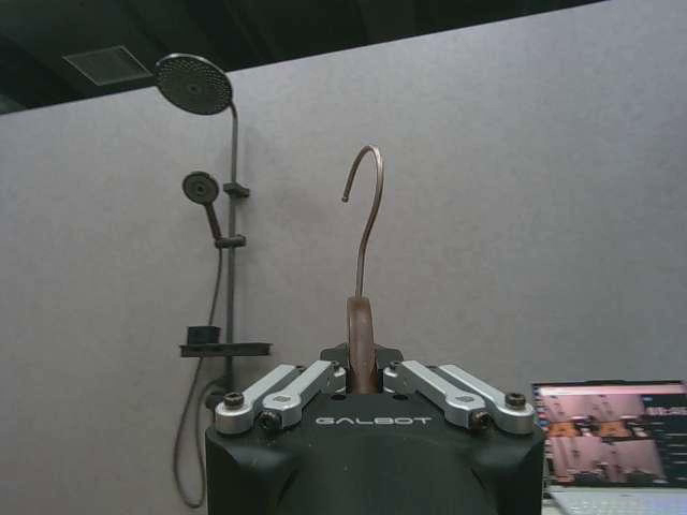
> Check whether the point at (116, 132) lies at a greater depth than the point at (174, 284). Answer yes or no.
yes
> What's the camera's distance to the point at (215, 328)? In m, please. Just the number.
1.11
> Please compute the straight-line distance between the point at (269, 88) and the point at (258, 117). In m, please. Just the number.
0.12
